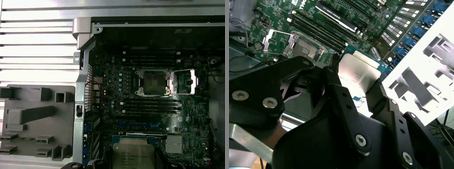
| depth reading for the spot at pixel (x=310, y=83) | 0.110 meters |
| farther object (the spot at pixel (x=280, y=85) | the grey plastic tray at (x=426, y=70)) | the grey plastic tray at (x=426, y=70) |
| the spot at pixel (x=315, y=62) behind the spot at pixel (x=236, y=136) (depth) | 0.318 meters |
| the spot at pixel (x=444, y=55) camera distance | 0.382 meters |
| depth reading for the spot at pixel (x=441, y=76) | 0.407 meters |
